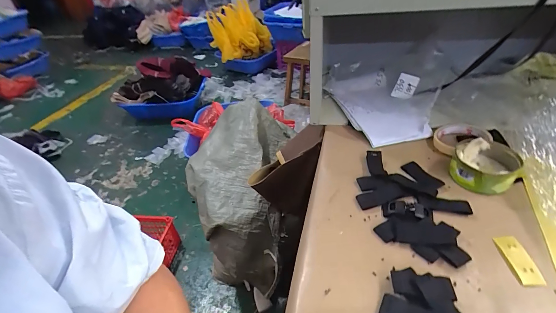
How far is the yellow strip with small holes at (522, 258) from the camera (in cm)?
33.1
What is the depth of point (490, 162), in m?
0.413
